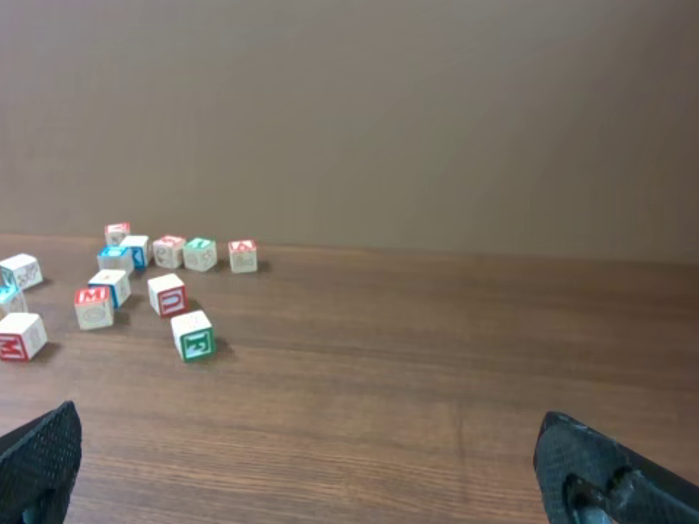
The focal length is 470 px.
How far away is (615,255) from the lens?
24.83 inches

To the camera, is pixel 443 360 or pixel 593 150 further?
pixel 593 150

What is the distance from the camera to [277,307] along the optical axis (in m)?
0.49

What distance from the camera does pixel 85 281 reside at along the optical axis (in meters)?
0.52

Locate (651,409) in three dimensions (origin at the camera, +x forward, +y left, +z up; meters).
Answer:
(0.381, -0.231, -0.114)

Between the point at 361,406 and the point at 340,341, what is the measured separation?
8.8 cm

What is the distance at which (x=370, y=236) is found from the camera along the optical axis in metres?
0.63

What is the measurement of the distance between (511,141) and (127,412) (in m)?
0.50

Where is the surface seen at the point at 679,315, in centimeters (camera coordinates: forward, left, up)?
(51.2, -33.7, -5.5)

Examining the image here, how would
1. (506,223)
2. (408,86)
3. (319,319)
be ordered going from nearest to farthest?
(319,319) → (408,86) → (506,223)

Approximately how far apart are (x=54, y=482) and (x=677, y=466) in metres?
0.38

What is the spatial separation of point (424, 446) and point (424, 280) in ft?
0.83

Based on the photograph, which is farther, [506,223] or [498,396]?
[506,223]

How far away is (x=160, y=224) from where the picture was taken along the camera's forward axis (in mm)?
635

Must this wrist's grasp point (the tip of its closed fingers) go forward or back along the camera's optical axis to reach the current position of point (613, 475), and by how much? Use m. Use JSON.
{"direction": "back", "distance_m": 0.019}

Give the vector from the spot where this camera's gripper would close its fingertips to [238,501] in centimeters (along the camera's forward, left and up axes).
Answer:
(19.0, 6.0, -11.3)

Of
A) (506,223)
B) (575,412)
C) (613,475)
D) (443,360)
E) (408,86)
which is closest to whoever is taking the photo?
(613,475)

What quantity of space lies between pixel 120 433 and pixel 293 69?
1.380ft

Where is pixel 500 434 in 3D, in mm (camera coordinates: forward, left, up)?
(349, -108, -124)

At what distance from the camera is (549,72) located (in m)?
0.54

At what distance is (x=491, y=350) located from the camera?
444 millimetres

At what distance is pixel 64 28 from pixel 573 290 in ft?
2.18

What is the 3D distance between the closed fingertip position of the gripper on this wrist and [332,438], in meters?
0.26

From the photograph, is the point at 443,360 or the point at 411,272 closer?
the point at 443,360

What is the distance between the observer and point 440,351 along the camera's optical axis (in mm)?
437

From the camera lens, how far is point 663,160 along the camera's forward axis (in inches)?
22.68

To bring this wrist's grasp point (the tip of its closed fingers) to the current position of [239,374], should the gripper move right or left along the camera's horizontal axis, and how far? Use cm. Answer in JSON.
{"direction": "left", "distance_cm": 8.5}
